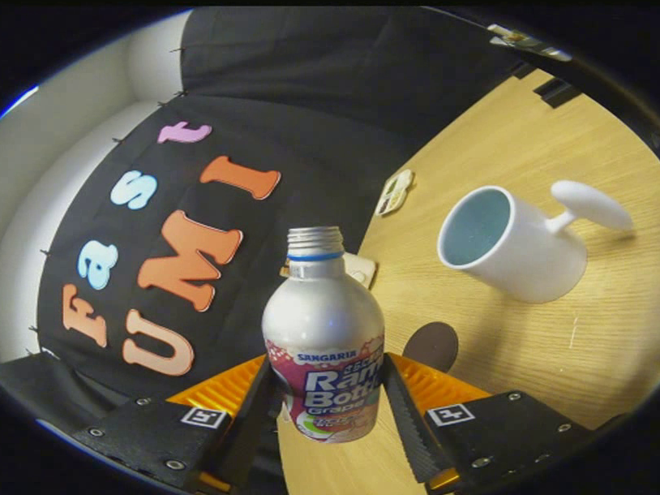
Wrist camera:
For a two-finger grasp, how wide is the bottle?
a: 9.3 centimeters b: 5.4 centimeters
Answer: b: 5.4 centimeters
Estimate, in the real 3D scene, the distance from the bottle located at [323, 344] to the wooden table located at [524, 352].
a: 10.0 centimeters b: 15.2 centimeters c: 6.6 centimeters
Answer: b: 15.2 centimeters
